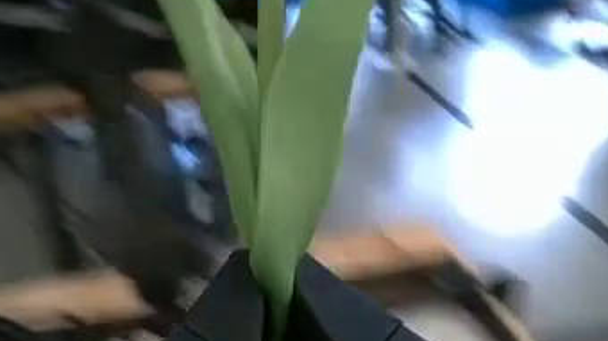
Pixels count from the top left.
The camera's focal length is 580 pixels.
[INFO] farther one between the spot at pixel (412, 25) and the spot at pixel (571, 181): spot at pixel (412, 25)
[INFO] camera depth of the spot at pixel (474, 25) (cm): 493
[INFO] nearer the camera, the spot at pixel (34, 302) or the spot at pixel (238, 282): spot at pixel (238, 282)
[INFO] the spot at pixel (111, 65) z-depth (cm): 36
[INFO] the spot at pixel (419, 88) distance to camera (cm): 384
[INFO] distance between the spot at pixel (419, 88) and the spot at pixel (474, 25) (cm): 141
